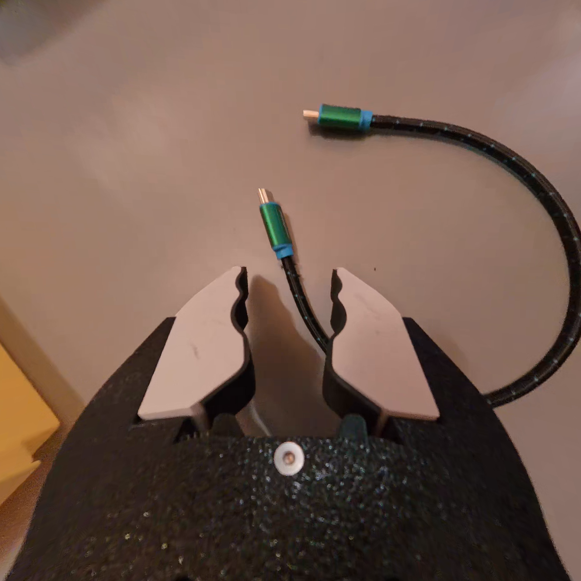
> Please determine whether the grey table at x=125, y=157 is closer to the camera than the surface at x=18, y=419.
no
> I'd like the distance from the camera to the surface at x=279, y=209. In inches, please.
5.8 in
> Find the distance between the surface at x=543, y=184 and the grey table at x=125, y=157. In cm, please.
26.8 cm
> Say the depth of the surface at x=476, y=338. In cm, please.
14.0 cm
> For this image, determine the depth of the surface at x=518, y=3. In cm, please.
15.9 cm
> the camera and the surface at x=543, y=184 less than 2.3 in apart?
no
